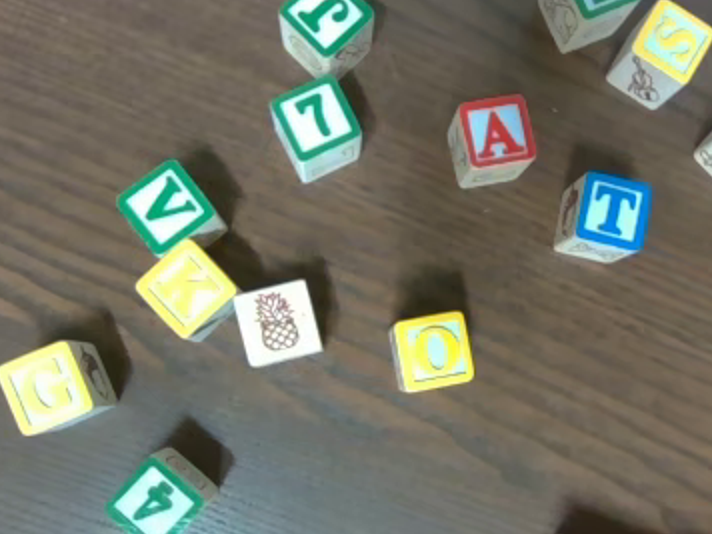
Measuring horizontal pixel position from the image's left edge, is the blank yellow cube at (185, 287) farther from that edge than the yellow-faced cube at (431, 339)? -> no
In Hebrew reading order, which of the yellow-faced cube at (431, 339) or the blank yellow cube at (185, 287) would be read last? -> the blank yellow cube
